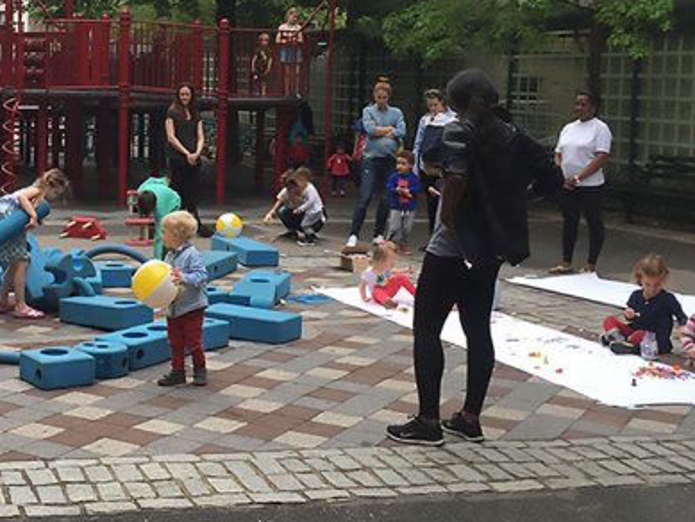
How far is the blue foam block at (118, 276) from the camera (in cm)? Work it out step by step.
Opposite edges: (94, 267), (137, 267)
Physical span ≈ 36.7 cm
Span in the image = 137 - 94 = 43 px
Focal length ≈ 1140 px
Distance = focal length · physical span / span in the image = 1140 · 36.7 / 43 = 973.0 cm
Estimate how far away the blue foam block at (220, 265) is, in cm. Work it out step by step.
Opposite edges: (203, 261), (238, 261)
Physical span ≈ 32.4 cm
Span in the image = 238 - 203 = 35 px
Distance = focal length · physical span / span in the image = 1140 · 32.4 / 35 = 1055.3 cm
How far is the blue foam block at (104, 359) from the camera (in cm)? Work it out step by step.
Opposite edges: (77, 348), (128, 348)
Physical span ≈ 29.8 cm
Span in the image = 128 - 77 = 51 px
Distance = focal length · physical span / span in the image = 1140 · 29.8 / 51 = 666.1 cm
